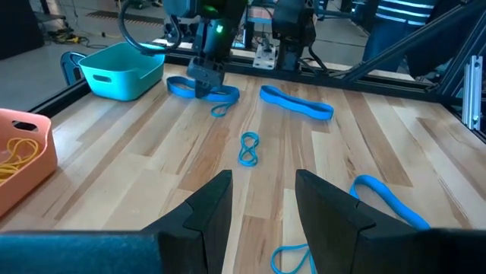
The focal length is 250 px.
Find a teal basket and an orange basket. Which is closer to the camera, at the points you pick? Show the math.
Teal basket: at (122, 72), depth ≈ 39.4 cm
Orange basket: at (20, 183), depth ≈ 24.3 cm
Comparison: 24.3 < 39.4
Closer to the camera: orange basket
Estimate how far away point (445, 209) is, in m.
0.300
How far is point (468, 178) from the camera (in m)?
0.352
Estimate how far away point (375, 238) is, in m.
0.054
